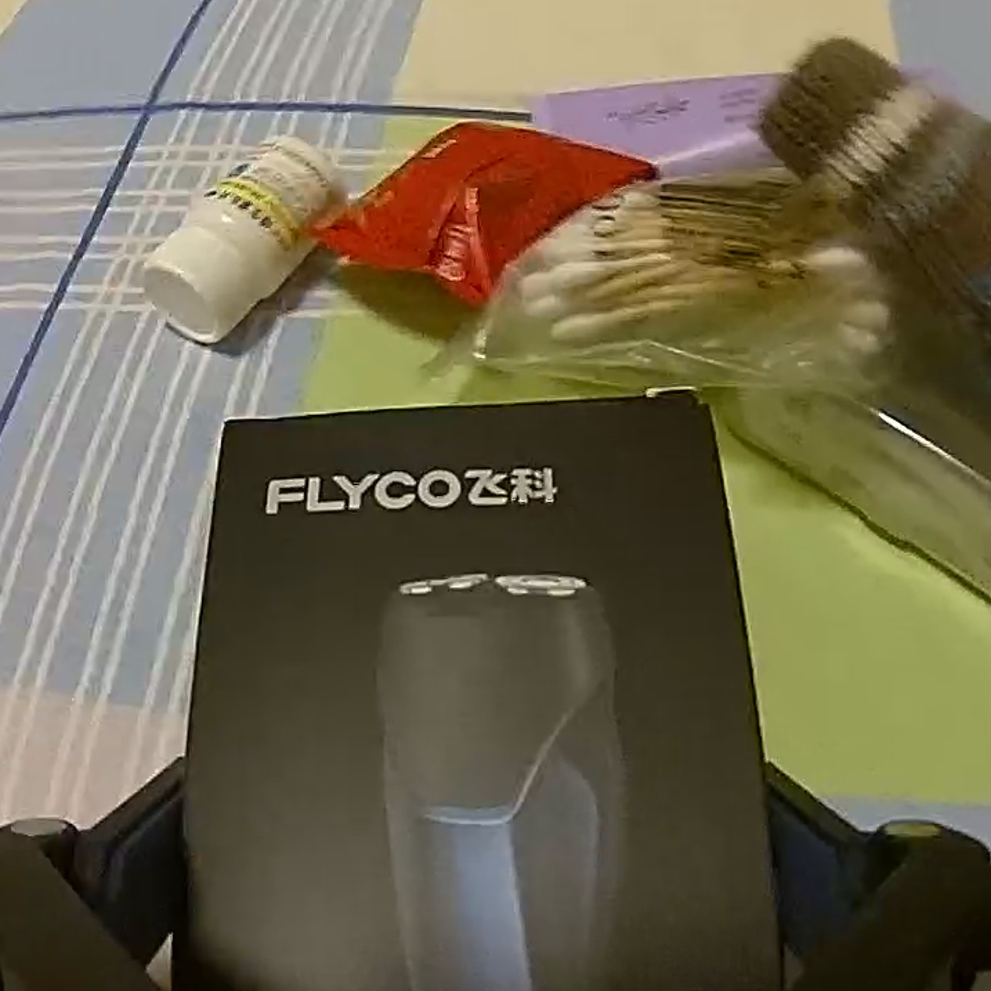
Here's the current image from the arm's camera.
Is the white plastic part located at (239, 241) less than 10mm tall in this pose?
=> no
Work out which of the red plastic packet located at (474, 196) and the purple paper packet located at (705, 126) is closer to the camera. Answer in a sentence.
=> The red plastic packet sits closer.
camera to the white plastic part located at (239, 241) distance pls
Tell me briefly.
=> Around 215mm.
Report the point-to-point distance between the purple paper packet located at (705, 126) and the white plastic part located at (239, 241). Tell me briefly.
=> Around 116mm.
